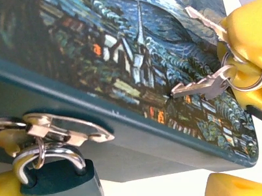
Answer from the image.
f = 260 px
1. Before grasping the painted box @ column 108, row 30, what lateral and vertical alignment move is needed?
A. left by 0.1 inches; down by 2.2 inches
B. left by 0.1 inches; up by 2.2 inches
B.
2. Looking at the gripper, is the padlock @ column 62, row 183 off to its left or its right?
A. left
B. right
A.
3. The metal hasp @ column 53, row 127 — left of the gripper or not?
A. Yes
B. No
A.
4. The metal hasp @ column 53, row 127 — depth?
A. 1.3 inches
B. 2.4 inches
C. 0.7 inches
B.
